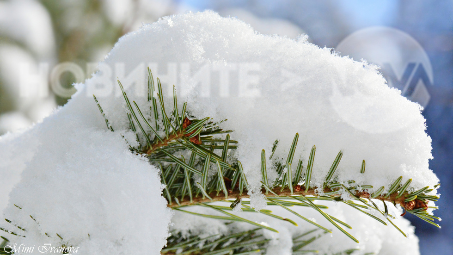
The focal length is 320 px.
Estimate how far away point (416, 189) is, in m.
0.15
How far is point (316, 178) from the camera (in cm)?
15.7
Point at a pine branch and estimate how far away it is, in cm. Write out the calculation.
Location: (235, 176)
Opposite edges: (106, 122), (437, 224)
Span in pixels = sqrt((437 - 106)**2 + (224 - 122)**2) = 346 px
Real span ~ 17.8 cm
Distance from the camera = focal length * real span / span in pixels = 320 * 17.8 / 346 = 16.5 cm
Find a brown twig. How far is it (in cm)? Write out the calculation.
Location: (301, 192)
Opposite edges: (170, 203), (425, 202)
Span in pixels = sqrt((425 - 170)**2 + (203 - 202)**2) = 255 px
Real span ~ 13.2 cm
Distance from the camera = focal length * real span / span in pixels = 320 * 13.2 / 255 = 16.6 cm
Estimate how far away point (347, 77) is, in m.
0.16
